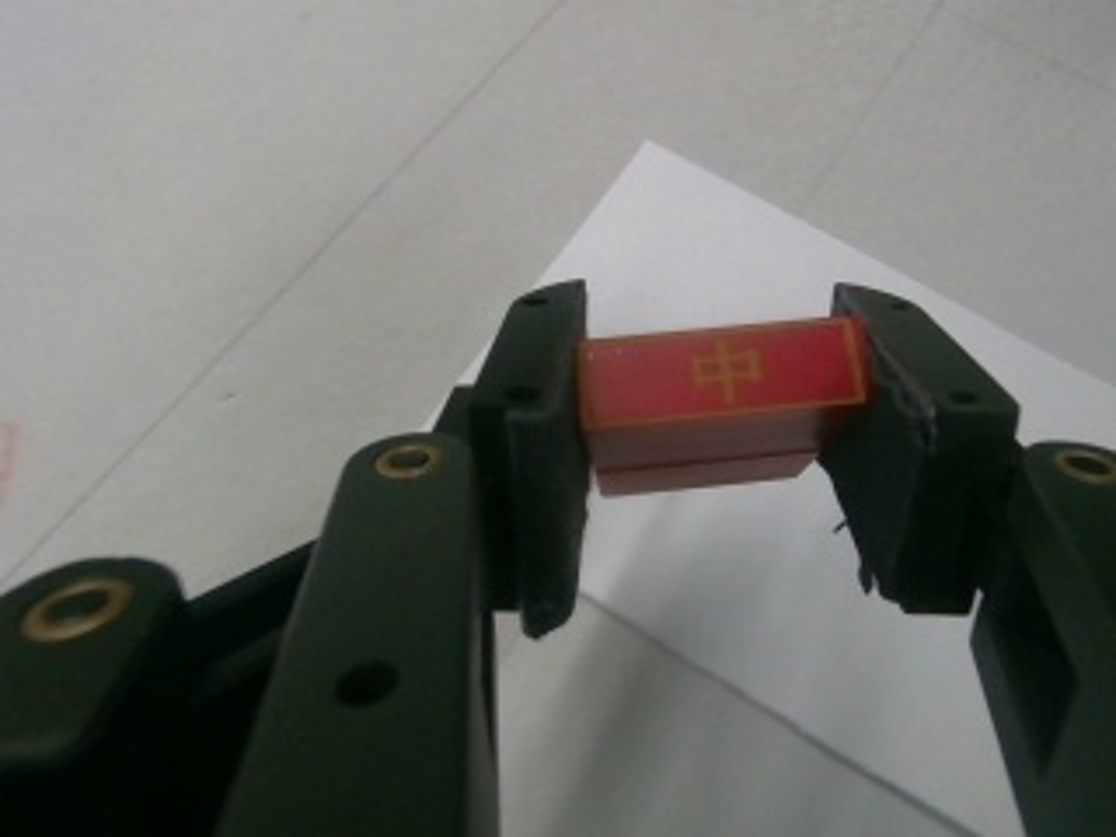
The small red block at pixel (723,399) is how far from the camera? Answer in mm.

91 mm

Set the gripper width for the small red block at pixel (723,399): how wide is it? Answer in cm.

3.5 cm

